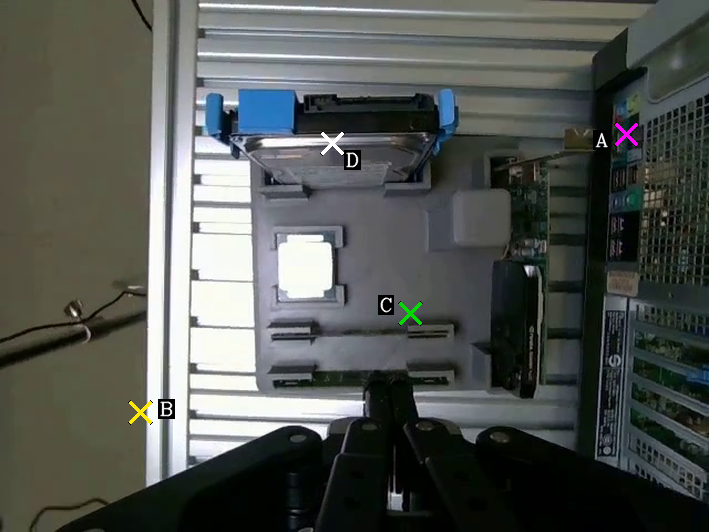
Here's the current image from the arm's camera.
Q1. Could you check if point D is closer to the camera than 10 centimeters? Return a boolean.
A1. False

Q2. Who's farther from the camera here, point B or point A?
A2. point B

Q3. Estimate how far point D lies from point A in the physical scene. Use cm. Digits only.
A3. 24.2

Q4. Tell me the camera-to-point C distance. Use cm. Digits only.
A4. 35.3

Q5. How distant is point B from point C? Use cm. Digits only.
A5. 111.0

